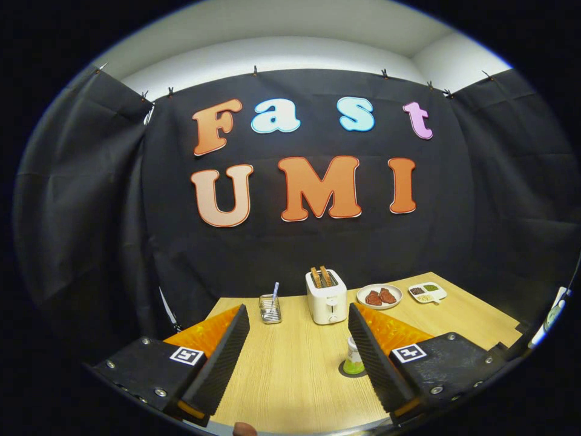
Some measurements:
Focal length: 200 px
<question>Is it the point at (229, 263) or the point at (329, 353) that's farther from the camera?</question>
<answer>point at (229, 263)</answer>
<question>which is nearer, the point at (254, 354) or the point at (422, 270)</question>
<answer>point at (254, 354)</answer>
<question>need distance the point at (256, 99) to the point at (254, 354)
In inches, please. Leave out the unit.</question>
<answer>50.1</answer>
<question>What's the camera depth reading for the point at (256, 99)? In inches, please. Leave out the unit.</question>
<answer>33.7</answer>
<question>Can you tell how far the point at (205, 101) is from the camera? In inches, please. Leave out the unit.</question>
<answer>33.4</answer>
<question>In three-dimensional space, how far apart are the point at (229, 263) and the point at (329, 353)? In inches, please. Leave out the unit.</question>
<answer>25.8</answer>
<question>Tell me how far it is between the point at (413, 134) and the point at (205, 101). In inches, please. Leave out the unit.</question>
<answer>47.2</answer>
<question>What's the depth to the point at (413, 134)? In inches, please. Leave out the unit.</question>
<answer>35.2</answer>
